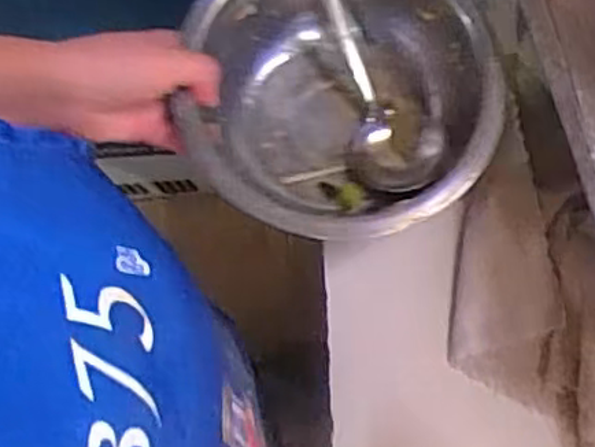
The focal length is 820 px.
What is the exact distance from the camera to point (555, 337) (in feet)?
1.924

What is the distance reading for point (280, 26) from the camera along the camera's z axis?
630 millimetres

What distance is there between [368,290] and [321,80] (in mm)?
174

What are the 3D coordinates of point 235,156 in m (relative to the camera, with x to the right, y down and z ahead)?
(-0.045, -0.049, 0.607)

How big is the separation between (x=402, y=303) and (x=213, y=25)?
9.92 inches

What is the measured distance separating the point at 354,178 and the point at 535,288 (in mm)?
157

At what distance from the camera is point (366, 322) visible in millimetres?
597

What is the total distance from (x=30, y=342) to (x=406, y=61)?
443 millimetres

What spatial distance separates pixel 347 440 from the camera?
23.24 inches

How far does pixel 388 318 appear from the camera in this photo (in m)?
0.598

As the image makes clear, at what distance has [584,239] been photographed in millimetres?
599

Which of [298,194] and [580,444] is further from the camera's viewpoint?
[298,194]

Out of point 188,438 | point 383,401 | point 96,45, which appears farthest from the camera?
point 383,401

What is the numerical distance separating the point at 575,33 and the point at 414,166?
0.533 feet

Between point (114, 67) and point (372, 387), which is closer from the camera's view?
point (114, 67)

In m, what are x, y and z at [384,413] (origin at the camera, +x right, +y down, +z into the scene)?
(0.063, 0.134, 0.591)

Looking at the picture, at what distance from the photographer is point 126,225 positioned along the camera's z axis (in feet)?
1.033

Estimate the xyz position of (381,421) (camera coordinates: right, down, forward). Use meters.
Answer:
(0.060, 0.139, 0.591)

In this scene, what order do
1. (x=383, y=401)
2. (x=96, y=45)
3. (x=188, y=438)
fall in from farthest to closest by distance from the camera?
(x=383, y=401) → (x=96, y=45) → (x=188, y=438)

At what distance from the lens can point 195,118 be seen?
22.43 inches

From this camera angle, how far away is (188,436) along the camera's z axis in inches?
11.58
